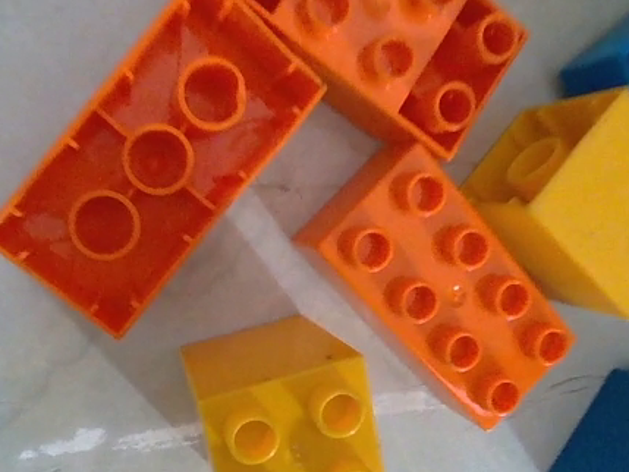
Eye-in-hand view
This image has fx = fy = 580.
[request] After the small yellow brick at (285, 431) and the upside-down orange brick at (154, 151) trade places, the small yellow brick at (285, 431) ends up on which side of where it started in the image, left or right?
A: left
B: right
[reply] A
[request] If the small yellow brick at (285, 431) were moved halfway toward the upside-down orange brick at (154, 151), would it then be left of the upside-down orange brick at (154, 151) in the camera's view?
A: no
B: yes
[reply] A
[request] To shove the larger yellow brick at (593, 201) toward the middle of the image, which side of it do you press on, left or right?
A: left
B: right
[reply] B
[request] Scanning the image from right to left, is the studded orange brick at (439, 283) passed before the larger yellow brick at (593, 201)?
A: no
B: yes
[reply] A
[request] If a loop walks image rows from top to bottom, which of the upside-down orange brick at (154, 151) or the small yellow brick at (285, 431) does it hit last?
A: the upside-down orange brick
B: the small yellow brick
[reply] B
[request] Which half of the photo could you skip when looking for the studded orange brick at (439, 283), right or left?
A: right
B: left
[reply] B
